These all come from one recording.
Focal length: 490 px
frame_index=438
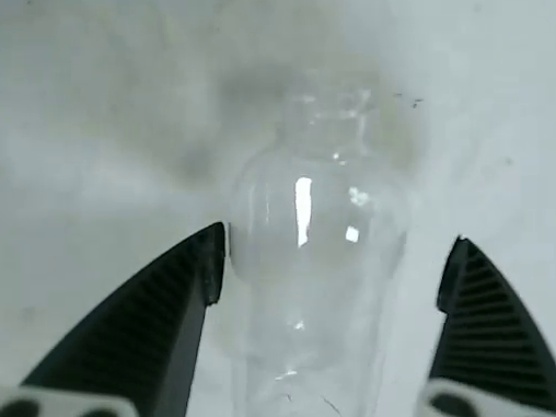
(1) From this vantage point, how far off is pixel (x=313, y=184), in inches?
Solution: 5.2
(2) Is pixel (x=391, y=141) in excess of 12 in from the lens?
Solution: No
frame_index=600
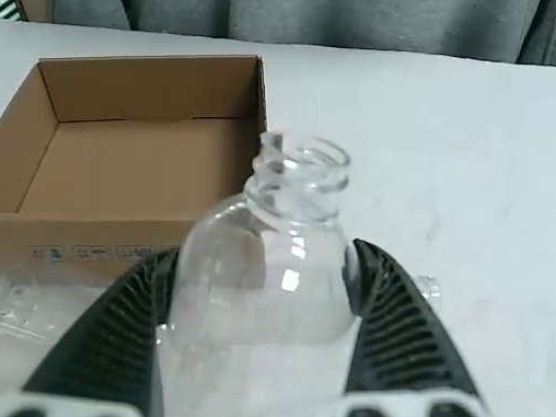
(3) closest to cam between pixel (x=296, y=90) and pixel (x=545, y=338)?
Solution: pixel (x=545, y=338)
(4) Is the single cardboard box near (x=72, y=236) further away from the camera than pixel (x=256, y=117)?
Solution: No
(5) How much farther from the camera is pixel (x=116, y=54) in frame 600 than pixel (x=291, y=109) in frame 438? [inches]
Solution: 12.8
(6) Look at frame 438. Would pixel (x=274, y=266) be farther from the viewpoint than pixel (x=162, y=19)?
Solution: Yes
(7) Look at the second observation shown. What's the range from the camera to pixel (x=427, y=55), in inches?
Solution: 17.9
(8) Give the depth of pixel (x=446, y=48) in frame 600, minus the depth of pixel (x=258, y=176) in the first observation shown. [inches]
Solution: 12.3
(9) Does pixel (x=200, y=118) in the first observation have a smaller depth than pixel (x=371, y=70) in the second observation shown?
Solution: Yes
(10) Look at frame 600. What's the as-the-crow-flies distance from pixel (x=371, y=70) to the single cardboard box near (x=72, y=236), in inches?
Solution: 11.9
